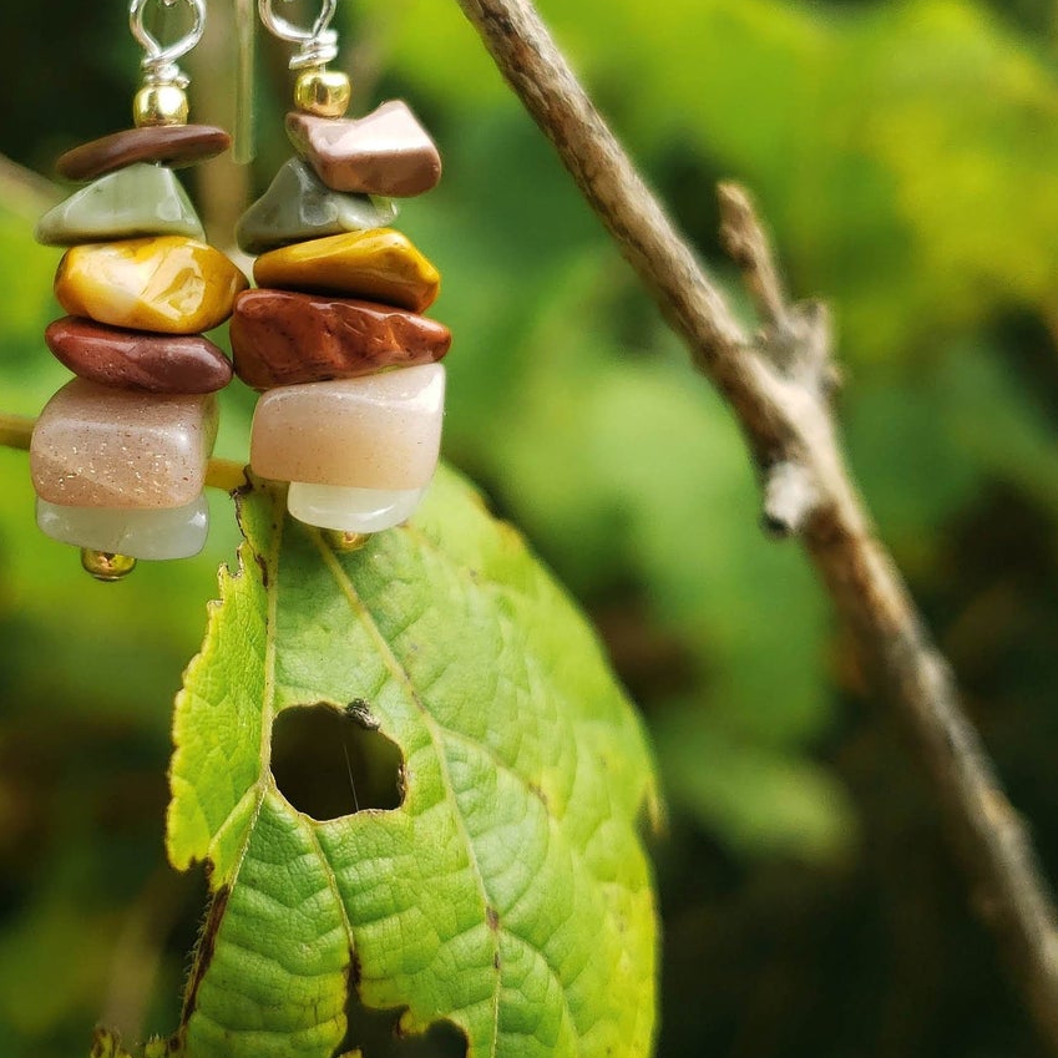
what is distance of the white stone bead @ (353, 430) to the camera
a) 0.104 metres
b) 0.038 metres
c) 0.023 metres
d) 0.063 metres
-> a
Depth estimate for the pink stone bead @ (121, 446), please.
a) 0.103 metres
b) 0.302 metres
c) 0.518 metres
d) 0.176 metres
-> a
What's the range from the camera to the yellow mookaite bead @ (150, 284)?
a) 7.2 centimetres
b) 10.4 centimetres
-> b
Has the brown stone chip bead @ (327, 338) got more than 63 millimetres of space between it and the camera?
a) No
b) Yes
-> b
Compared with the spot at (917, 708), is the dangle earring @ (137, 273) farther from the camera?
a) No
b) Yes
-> a
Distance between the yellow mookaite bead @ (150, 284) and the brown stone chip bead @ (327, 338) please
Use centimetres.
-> 0.8 centimetres.
